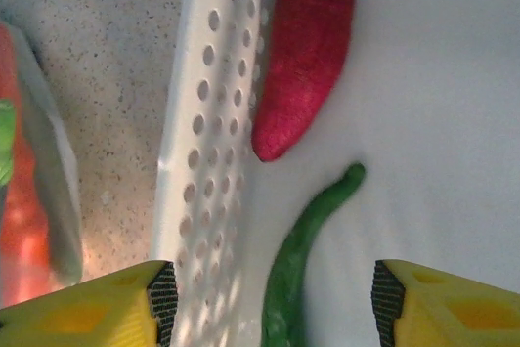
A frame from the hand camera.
Question: Which direction, right or left, gets the slim green pepper near x=282, y=343 over to the white basket near x=455, y=97?
Answer: Right.

Question: To get to the slim green pepper near x=282, y=343, does the white basket near x=455, y=97 need to travel up or down in the frame?
Answer: Down.

Question: would the gripper's fingertips end up short of the white basket near x=455, y=97 after going 8 cm forward?
Answer: Yes.

